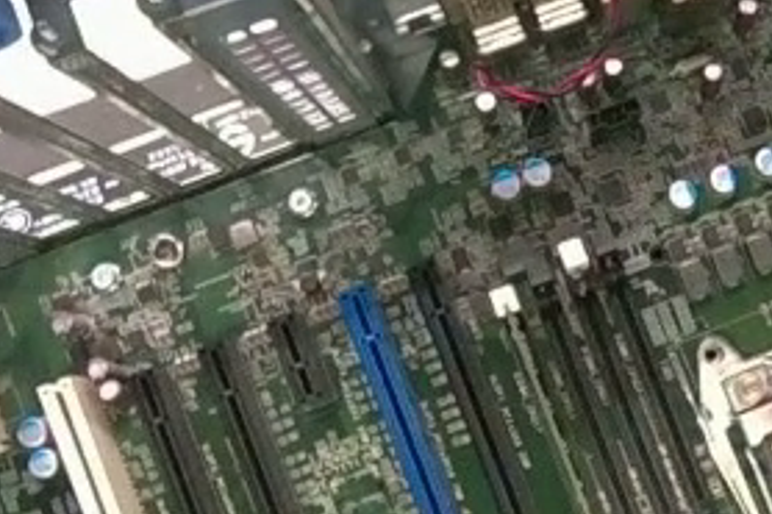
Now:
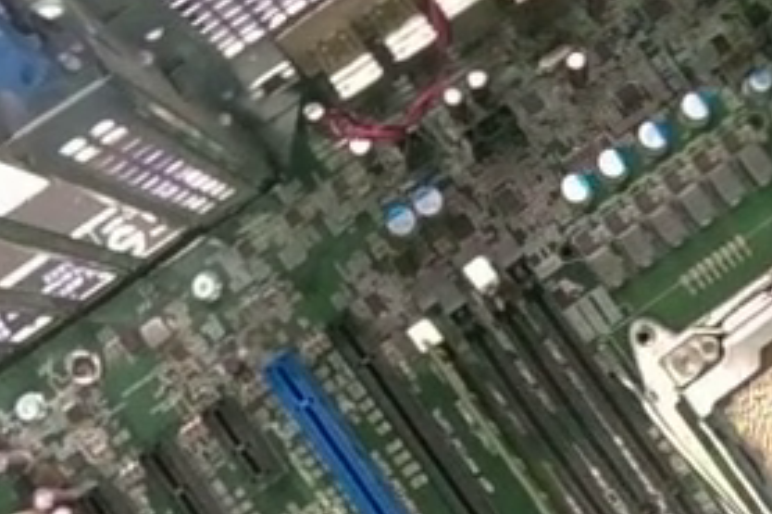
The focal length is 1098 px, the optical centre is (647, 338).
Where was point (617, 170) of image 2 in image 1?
[726, 187]
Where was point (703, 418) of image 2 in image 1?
[751, 447]
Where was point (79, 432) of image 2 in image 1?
[145, 312]
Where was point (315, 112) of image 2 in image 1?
[450, 60]
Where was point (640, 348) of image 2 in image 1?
[705, 365]
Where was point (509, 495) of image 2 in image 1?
[544, 476]
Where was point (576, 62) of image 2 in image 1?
[712, 73]
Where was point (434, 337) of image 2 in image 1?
[514, 305]
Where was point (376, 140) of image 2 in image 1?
[504, 100]
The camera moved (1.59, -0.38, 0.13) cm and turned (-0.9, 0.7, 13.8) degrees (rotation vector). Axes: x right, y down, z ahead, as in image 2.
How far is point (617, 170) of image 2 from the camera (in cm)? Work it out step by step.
In image 1: (726, 187)
Lens distortion: small
With the camera's turn undone = (726, 187) rotated by (0.9, -0.7, -13.8) degrees = (672, 157)
Shift in x = 672 − 617 = 55 px
Pixels from centre = 672 − 647 = 25 px
Depth = (focal length × move right − pixels from centre × move ahead) ÷ shift = (1098 × 1.59 − 25 × 0.13) ÷ 55 = (1745.82 − 3.25) ÷ 55 = 1742.57 ÷ 55 = 31.7 cm
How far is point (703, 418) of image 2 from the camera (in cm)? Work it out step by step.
In image 1: (751, 447)
Lens distortion: small
With the camera's turn undone = (751, 447) rotated by (0.9, -0.7, -13.8) degrees = (758, 403)
Shift in x = 758 − 703 = 55 px
Pixels from centre = 758 − 647 = 111 px
Depth = (focal length × move right − pixels from centre × move ahead) ÷ shift = (1098 × 1.59 − 111 × 0.13) ÷ 55 = (1745.82 − 14.43) ÷ 55 = 1731.39 ÷ 55 = 31.5 cm
